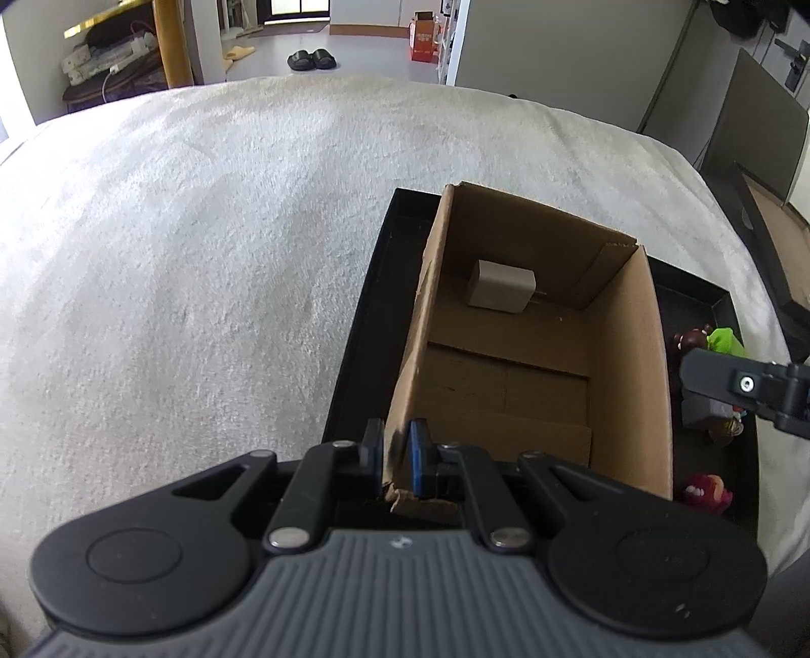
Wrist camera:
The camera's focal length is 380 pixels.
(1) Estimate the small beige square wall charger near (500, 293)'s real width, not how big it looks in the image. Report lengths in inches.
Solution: 2.1 in
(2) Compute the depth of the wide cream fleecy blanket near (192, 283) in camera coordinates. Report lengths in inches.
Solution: 11.9 in
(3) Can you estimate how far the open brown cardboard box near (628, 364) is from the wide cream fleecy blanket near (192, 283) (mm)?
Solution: 362 mm
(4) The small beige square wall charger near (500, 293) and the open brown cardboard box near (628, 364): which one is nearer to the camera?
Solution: The open brown cardboard box
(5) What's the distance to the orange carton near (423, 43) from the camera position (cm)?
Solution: 162.0 cm
